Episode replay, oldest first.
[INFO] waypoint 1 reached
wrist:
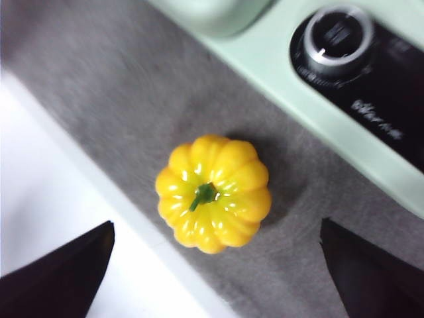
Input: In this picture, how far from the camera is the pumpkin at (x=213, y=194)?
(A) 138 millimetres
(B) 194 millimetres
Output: B
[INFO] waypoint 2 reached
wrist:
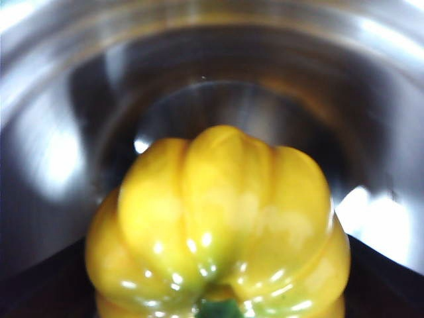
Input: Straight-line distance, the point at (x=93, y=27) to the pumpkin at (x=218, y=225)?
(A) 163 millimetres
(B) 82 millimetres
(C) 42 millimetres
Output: B
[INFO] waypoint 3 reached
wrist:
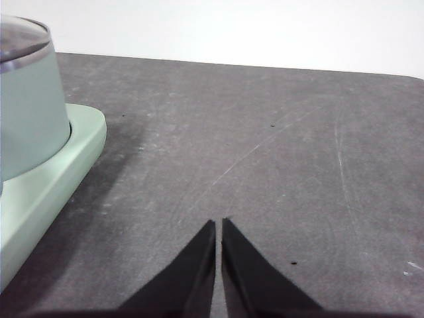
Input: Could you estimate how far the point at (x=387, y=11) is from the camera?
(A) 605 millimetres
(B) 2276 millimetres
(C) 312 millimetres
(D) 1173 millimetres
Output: A
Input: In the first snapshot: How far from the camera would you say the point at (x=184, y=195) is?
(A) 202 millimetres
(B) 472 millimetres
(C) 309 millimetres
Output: A
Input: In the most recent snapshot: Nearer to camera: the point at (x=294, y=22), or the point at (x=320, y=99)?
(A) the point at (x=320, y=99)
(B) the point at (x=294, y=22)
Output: A
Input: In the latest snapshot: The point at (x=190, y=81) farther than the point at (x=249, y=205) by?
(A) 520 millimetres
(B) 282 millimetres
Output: B
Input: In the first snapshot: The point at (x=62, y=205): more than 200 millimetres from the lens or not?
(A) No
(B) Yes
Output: B
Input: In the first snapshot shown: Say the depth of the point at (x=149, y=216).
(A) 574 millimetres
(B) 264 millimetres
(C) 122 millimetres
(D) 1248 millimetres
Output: B
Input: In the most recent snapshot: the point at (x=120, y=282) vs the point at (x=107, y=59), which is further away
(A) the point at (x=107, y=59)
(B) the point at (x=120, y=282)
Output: A
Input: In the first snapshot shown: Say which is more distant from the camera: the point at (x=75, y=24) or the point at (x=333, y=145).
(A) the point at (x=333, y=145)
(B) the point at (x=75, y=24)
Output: B
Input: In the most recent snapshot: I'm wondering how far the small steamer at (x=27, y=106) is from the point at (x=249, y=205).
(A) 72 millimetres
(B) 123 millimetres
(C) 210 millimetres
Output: C
